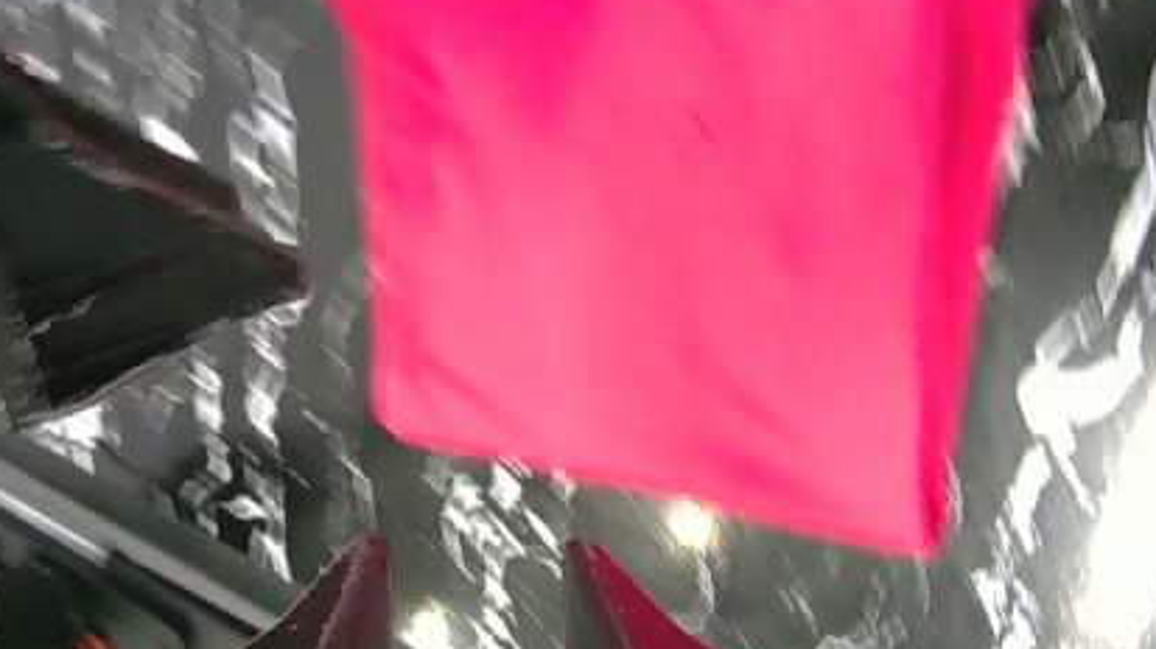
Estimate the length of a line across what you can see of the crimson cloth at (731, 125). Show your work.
Actual size ≈ 19.3 cm
Edge pixels: (356, 95), (998, 147)
Size in the image = √((998 - 356)² + (147 - 95)²) = 644 px
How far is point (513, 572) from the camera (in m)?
0.415
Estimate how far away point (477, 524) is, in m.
0.419
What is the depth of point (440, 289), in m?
0.367
